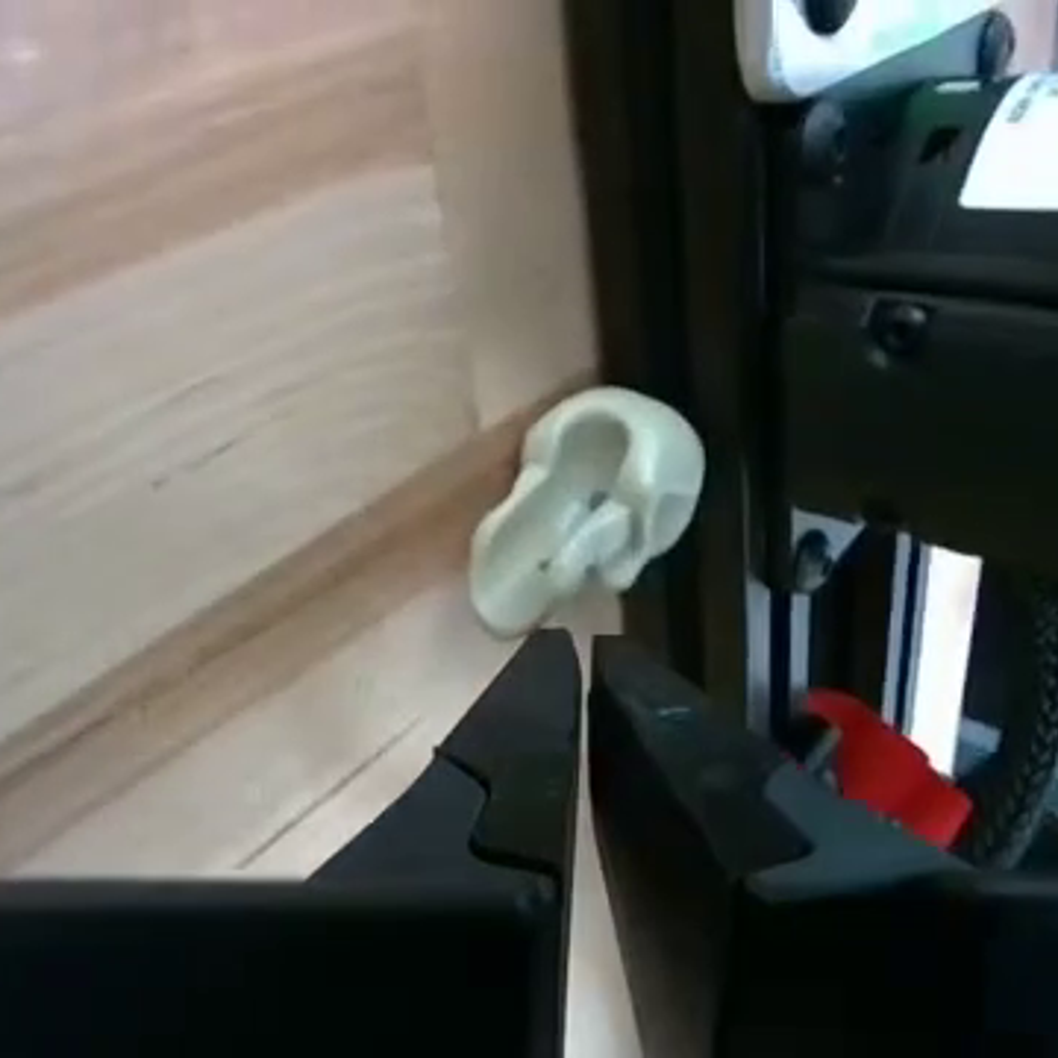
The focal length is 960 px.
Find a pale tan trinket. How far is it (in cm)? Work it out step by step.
Pixel: (586, 515)
Edges: (478, 610), (675, 413)
Span in pixels = sqrt((675 - 478)^2 + (610 - 413)^2) = 279 px
Physical span: about 3.1 cm
Distance = focal length * physical span / span in pixels = 960 * 3.1 / 279 = 10.7 cm
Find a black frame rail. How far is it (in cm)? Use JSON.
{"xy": [677, 351], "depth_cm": 11.2}
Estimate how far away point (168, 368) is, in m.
0.07
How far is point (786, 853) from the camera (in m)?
0.06
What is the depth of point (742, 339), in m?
0.10
